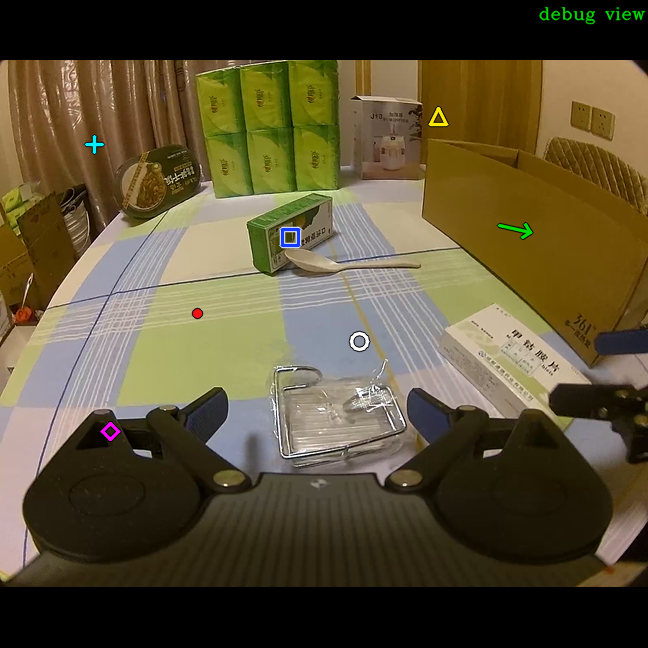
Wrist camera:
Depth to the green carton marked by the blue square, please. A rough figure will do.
about 13 in
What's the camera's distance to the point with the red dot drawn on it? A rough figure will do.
about 11 in
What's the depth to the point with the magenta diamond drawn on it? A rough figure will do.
about 3 in
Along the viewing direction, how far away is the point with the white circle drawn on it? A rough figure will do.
about 10 in
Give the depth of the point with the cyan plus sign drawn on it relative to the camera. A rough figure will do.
about 40 in
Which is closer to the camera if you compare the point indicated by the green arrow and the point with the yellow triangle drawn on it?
the point indicated by the green arrow
